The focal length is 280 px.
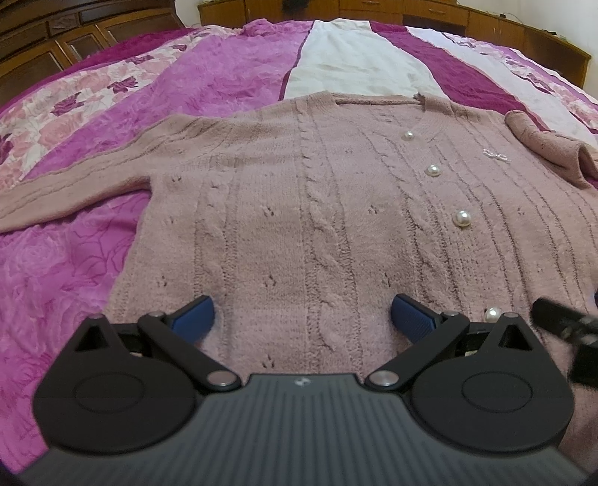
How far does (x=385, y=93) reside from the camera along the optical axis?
38.9 centimetres

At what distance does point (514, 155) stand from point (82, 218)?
476 mm

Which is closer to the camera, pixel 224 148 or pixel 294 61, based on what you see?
pixel 224 148

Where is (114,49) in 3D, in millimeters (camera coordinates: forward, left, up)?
(678, 698, 669)

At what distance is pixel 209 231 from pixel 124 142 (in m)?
0.287

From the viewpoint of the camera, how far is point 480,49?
2.719 feet

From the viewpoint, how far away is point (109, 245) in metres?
0.173

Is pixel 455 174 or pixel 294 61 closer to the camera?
pixel 455 174

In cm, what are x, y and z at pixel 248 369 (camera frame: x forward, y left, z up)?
(11.9, 2.6, -6.6)

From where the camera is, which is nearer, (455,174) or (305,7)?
(455,174)

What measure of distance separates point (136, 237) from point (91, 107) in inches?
20.72

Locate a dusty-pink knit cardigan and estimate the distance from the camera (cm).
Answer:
[299,193], 19.8 cm

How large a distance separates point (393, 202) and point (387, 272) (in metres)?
0.058

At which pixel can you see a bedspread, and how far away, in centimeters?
(209,74), 49.1 centimeters

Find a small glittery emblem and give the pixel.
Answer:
[496, 154]

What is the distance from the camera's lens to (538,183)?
0.688 feet

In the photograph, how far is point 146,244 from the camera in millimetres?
164

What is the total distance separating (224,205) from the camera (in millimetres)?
191

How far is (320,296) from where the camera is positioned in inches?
5.68

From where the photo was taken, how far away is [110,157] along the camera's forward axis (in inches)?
11.27
